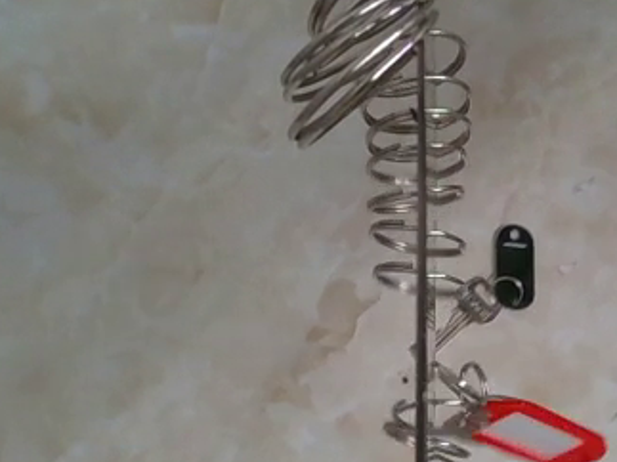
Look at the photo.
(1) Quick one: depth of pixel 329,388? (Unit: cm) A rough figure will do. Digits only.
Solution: 39
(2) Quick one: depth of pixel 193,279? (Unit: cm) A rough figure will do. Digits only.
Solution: 41
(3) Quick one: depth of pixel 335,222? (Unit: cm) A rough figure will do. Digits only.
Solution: 42
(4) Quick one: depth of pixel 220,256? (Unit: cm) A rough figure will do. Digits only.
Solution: 41
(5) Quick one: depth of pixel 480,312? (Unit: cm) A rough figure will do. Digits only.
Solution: 40
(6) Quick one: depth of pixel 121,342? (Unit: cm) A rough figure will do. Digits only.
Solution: 40
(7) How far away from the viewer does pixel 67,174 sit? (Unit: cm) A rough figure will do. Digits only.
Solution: 42
